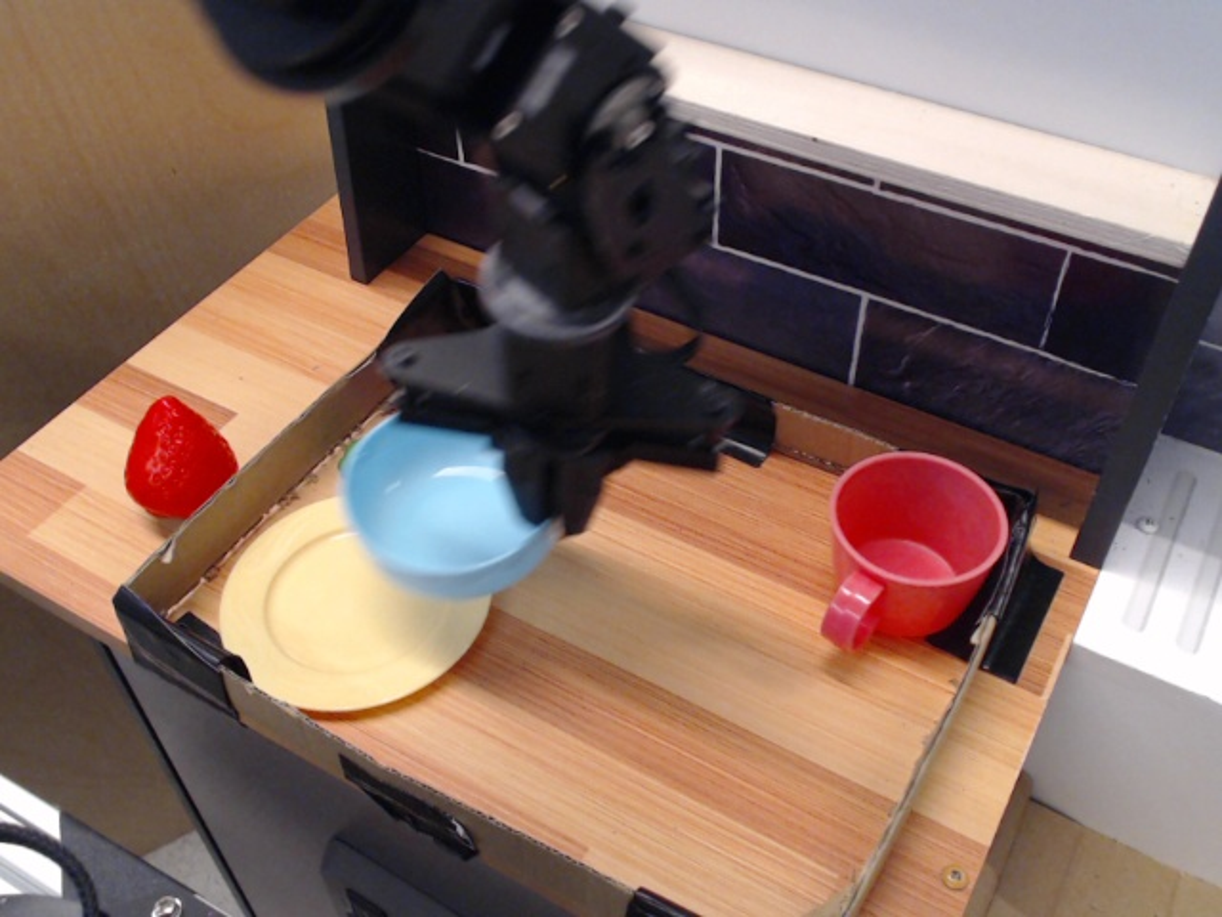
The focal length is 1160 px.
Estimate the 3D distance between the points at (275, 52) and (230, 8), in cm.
1.3
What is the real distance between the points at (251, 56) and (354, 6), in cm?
2.1
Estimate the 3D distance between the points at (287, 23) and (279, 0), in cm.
1.5
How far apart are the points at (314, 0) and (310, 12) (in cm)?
0.2
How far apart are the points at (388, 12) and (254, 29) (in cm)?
2.3
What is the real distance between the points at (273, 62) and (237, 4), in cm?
1.3
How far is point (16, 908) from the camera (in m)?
0.255
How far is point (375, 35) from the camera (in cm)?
17.3
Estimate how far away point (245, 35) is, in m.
0.179
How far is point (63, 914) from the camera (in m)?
0.254
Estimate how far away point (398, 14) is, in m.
0.172
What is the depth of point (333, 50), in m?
0.173
